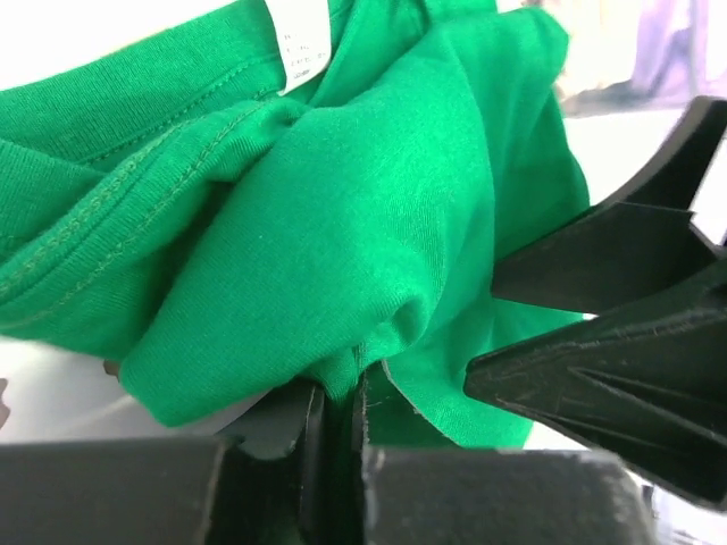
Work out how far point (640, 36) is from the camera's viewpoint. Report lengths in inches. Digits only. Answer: 12.7
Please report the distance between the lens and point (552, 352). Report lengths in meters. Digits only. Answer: 0.138
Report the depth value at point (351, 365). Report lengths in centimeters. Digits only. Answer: 10.7
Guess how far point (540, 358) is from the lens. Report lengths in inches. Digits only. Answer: 5.5
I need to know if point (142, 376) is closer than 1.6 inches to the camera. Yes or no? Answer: No.
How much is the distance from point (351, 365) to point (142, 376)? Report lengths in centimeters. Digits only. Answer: 4.6
